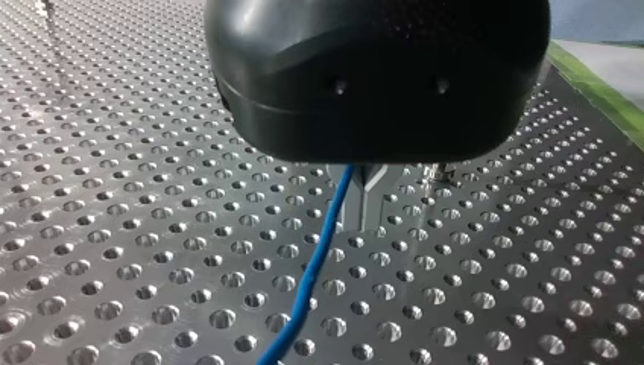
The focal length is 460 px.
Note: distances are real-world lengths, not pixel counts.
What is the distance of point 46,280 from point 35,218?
0.04m

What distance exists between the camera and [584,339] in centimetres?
17.3

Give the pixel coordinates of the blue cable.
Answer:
(312, 280)

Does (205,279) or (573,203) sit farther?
(573,203)

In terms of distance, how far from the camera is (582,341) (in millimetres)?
172

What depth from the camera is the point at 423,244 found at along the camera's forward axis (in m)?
0.21

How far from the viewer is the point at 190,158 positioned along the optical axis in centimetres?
25.9

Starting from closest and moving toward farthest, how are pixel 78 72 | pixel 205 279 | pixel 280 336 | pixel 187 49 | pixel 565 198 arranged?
pixel 280 336 < pixel 205 279 < pixel 565 198 < pixel 78 72 < pixel 187 49

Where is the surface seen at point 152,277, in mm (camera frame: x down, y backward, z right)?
(31, -180, -68)

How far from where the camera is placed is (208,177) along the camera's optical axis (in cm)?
24.4

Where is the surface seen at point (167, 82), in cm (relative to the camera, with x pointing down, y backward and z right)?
(-8.7, -35.2, -12.1)

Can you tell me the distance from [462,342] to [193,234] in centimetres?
11.9

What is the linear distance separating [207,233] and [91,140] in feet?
0.37

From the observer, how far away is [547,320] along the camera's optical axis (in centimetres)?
18.0

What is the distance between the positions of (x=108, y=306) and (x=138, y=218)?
0.173 ft

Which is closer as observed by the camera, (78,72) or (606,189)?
(606,189)

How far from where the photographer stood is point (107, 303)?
0.17 metres

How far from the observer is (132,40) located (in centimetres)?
43.7
